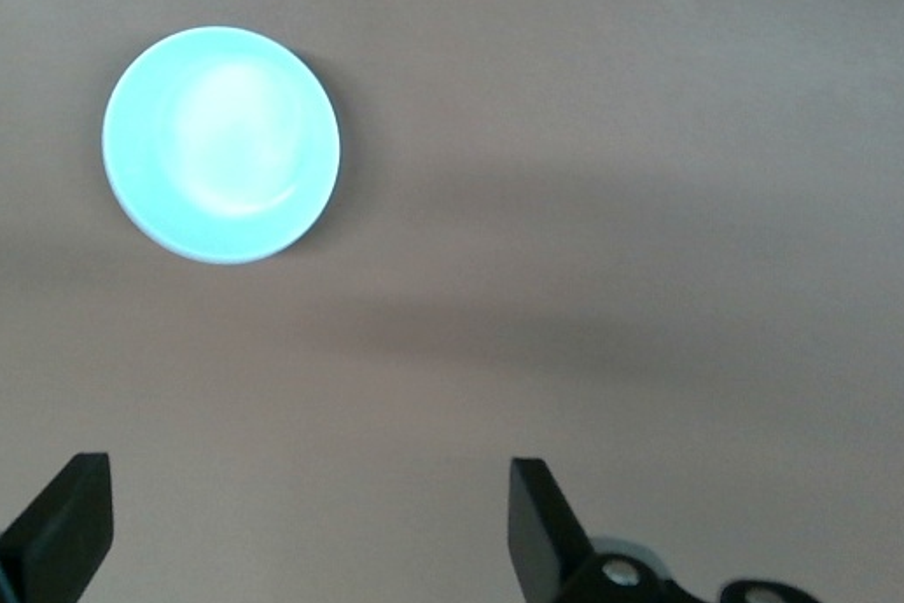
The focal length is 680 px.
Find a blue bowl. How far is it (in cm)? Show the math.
Position in the image: (219, 142)
Edge pixels: (102, 145), (340, 145)
Apparent size = 340 - 102 = 238 px
Physical size ~ 12.2 cm
Depth = focal length * physical size / apparent size = 680 * 12.2 / 238 = 34.9 cm
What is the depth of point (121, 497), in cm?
43.1
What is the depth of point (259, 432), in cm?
42.1
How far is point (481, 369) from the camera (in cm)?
41.3
